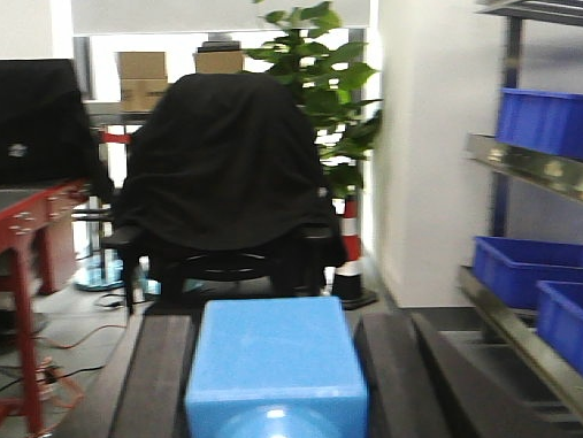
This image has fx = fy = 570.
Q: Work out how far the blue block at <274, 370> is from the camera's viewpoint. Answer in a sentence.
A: Relative to the camera, the blue block at <274, 370> sits at a depth of 8.9 cm.
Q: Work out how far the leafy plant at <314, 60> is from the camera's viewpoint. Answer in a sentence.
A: Relative to the camera, the leafy plant at <314, 60> sits at a depth of 264.9 cm.
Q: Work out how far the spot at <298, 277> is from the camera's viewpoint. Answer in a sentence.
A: Relative to the camera, the spot at <298, 277> sits at a depth of 172.3 cm.
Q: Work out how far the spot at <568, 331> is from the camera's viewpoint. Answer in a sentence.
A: Relative to the camera, the spot at <568, 331> sits at a depth of 155.6 cm.
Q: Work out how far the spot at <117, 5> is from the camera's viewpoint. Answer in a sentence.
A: Relative to the camera, the spot at <117, 5> sits at a depth of 281.2 cm.
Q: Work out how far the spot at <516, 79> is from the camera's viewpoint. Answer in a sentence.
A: Relative to the camera, the spot at <516, 79> sits at a depth of 205.7 cm.
